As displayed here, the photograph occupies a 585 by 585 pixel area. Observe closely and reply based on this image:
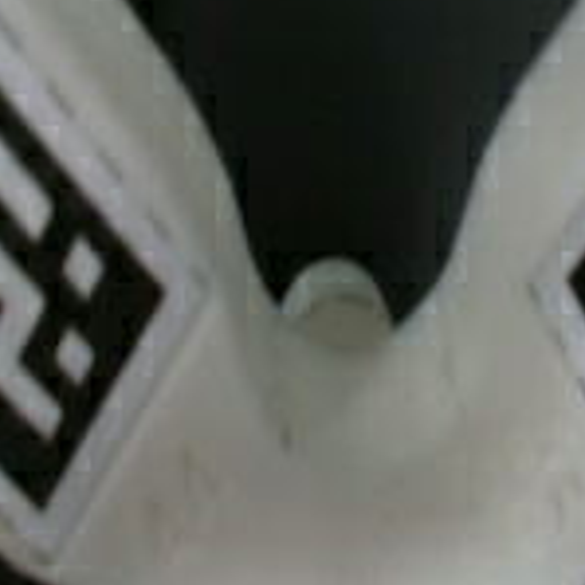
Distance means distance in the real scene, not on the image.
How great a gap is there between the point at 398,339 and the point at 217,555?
24mm

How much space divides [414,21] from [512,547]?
60 mm

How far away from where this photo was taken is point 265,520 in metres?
0.064

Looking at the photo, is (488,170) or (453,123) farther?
(453,123)

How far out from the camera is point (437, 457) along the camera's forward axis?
0.205 feet

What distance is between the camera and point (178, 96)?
61 mm

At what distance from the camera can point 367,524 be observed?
64 mm

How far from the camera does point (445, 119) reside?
108 millimetres

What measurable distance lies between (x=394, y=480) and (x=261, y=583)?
1.4 cm

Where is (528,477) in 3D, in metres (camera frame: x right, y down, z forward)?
(0.024, 0.011, 0.063)

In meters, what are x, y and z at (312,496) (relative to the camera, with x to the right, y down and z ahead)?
(0.002, 0.012, 0.063)

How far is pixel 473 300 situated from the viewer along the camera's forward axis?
0.204ft

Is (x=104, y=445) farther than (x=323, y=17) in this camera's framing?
No

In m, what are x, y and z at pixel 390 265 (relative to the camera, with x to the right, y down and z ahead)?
(0.017, -0.003, 0.108)

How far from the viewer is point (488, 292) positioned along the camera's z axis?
0.196 feet

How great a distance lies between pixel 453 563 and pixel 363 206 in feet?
0.163

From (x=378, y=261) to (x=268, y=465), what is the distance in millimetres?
51

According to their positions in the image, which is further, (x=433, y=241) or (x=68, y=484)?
(x=433, y=241)

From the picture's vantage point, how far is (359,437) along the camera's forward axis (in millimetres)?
64

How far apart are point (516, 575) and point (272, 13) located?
6.7 centimetres

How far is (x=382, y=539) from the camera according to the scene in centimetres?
6.5
